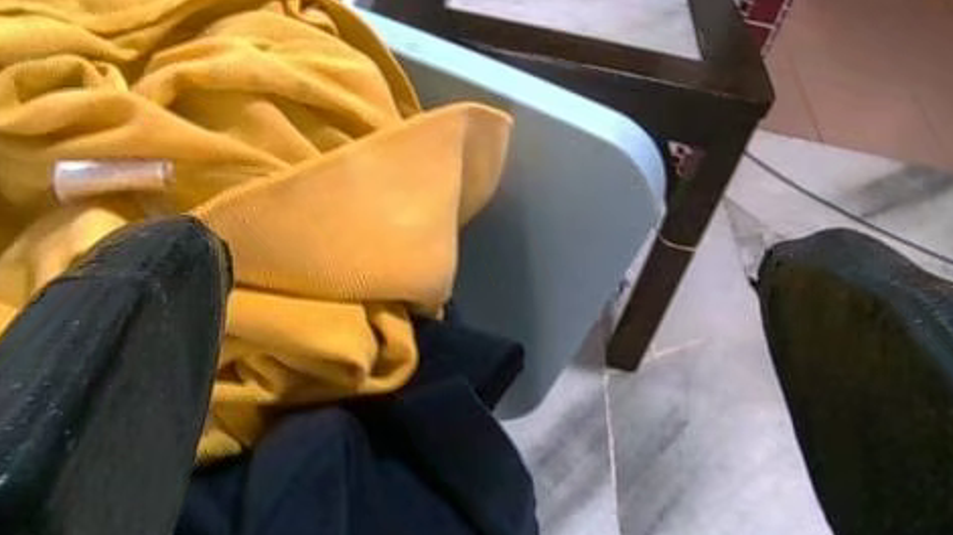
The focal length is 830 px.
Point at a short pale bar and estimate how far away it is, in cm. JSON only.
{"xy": [112, 179], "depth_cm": 22.1}
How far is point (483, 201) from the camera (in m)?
0.336
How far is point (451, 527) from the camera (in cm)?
25.8
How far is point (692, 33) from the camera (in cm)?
90.8
